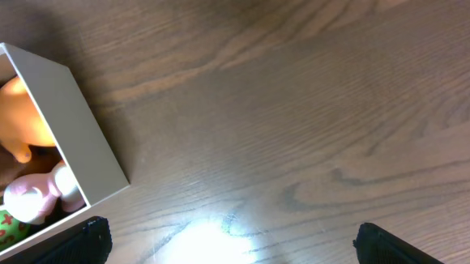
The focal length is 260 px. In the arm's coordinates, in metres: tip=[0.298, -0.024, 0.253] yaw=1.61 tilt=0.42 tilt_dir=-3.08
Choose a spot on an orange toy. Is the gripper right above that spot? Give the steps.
Orange toy: pixel (7, 117)
Spot straight below the gripper: (233, 169)
Gap right in the picture ≈ -0.255 m
Gap up in the picture ≈ 0.061 m
Picture right, in the arm's axes = (cos(yaw), sin(yaw)) = (cos(1.61), sin(1.61)) = (-0.039, 0.999)
Picture up, in the arm's axes = (-sin(yaw), cos(yaw)) = (-0.999, -0.039)
Move = gap right * picture right + gap up * picture up = -0.255 * (-0.039, 0.999) + 0.061 * (-0.999, -0.039) = (-0.051, -0.257) m
Target = tip + move = (0.298, -0.024) + (-0.051, -0.257) = (0.247, -0.281) m
Length of the move = sqrt((-0.051)^2 + (-0.257)^2) = 0.262 m
Lined up (within 0.02 m)? 0.262 >= 0.02, so no
